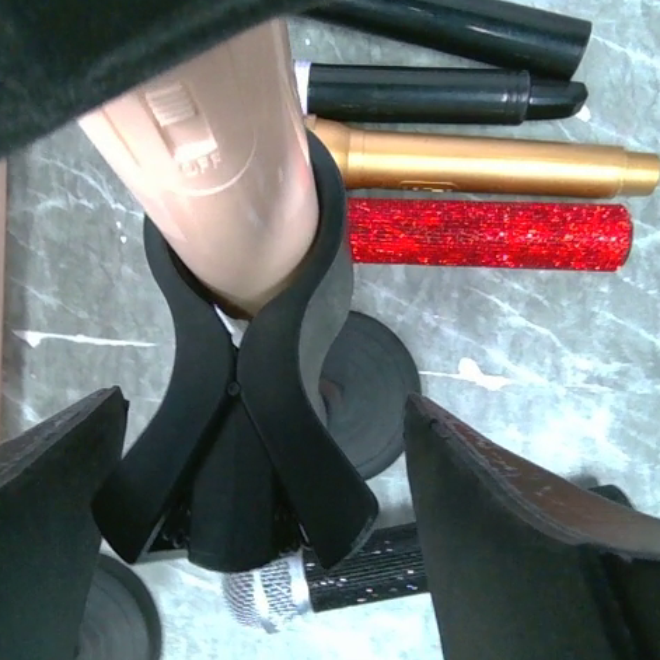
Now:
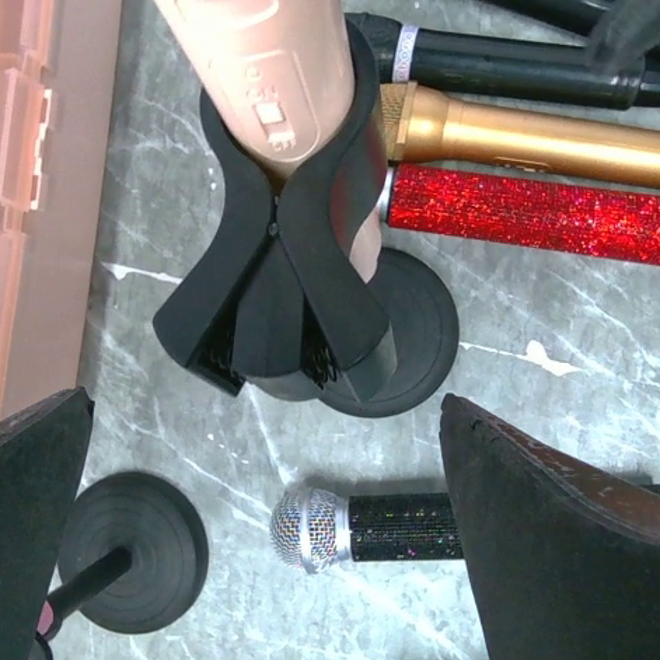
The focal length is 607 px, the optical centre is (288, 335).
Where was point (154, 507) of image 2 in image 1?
[100, 588]
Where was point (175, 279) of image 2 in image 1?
[94, 339]
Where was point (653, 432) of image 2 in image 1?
[592, 434]
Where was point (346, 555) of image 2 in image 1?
[306, 607]
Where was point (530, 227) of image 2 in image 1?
[445, 246]
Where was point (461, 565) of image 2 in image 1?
[426, 598]
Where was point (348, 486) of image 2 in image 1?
hidden
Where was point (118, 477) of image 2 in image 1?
hidden
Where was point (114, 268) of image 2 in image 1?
[27, 335]
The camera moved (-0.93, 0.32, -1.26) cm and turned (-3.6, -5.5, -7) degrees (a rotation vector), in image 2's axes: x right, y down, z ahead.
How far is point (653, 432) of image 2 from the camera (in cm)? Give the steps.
In image 1: (592, 434)
Lens distortion: small
Without the rotation = (592, 434) rotated by (3.6, 5.5, 7) degrees = (652, 441)
Disparity in y = 441 − 432 = 9 px, too small to triangulate
Depth ≈ 36.1 cm
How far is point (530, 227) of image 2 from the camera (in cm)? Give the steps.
In image 1: (445, 246)
Lens distortion: small
Without the rotation = (445, 246) rotated by (3.6, 5.5, 7) degrees = (523, 228)
Disparity in x = 523 − 530 = -7 px, too small to triangulate
Depth ≈ 34.9 cm
